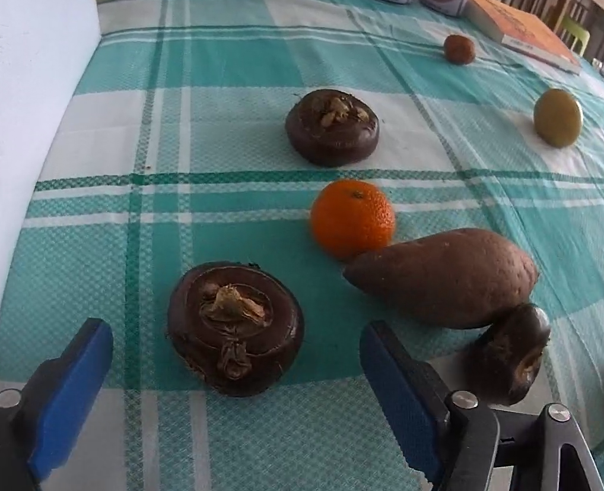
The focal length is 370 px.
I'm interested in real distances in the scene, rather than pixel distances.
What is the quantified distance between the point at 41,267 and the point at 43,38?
120 millimetres

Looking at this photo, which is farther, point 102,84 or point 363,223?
point 102,84

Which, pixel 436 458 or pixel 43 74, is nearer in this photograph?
pixel 436 458

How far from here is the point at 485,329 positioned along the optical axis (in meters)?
0.15

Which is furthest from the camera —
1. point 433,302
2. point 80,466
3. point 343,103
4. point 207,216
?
point 343,103

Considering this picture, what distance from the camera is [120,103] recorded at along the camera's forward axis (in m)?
0.19

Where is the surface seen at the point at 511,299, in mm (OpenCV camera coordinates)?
(80, 21, 122)

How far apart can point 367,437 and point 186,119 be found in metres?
0.18

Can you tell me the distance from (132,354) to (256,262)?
0.06m

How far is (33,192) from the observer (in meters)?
0.14

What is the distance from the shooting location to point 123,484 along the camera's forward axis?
0.09m

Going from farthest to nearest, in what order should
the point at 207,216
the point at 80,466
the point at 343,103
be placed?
the point at 343,103 > the point at 207,216 > the point at 80,466

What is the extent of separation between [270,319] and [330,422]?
44mm

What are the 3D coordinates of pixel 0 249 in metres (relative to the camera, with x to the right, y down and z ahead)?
(-0.121, 0.004, 0.111)

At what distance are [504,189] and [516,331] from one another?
4.69 inches

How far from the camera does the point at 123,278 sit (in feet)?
0.43

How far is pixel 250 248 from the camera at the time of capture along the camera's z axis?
14.9 centimetres

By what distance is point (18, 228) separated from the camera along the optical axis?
0.419 feet

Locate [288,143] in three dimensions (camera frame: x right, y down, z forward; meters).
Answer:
(-0.006, -0.053, 0.188)

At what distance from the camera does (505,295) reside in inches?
4.79

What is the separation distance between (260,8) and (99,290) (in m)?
0.29

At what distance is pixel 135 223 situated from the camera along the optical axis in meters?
0.14

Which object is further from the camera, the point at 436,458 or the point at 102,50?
the point at 102,50
